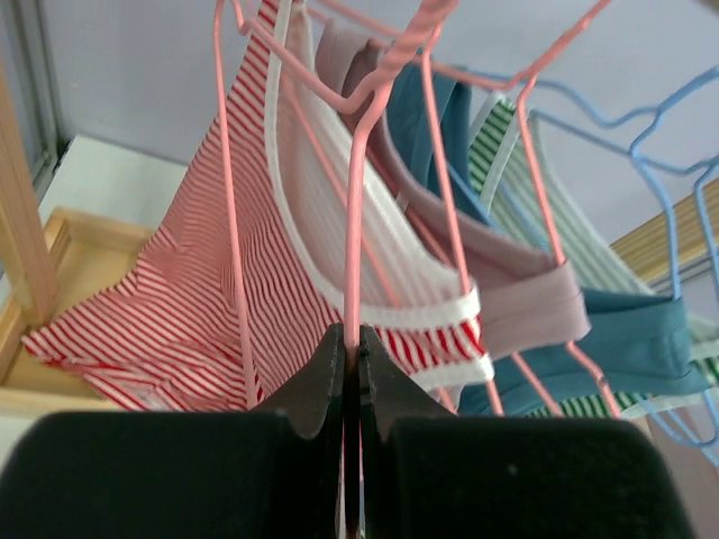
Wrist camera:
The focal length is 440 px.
In camera coordinates, the point at (369, 339) has a depth of 12.0 cm.
The range from the camera to the point at (89, 36) is 51.7 cm.
From where the picture was taken, the point at (136, 320) is about 53.7 cm away.
